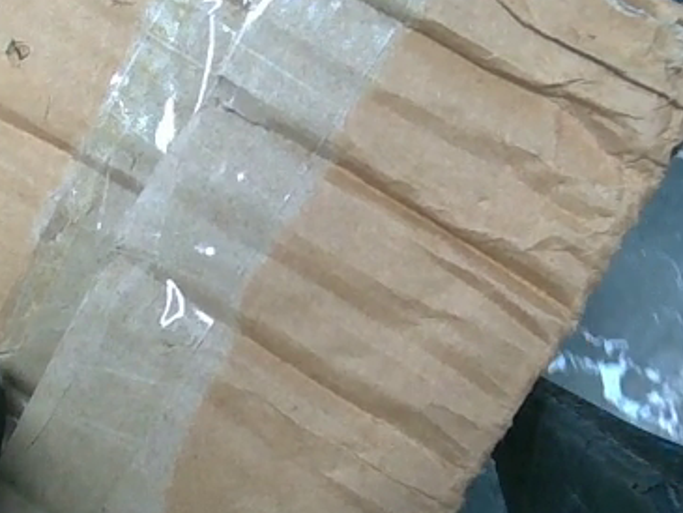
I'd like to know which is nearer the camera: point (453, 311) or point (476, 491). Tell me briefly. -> Point (453, 311) is closer to the camera.
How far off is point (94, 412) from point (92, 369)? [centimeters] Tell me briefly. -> Estimated: 0.7cm.
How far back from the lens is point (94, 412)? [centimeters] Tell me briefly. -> It's about 12.8cm away.
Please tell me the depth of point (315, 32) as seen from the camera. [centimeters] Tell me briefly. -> 12.8cm.
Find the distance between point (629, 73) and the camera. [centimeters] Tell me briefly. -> It's roughly 11.9cm from the lens.
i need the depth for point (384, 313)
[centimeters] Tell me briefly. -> Roughly 12.4cm.
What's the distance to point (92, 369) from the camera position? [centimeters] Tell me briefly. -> It's roughly 13.0cm from the lens.
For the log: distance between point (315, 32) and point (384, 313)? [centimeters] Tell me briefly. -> 4.5cm or so.
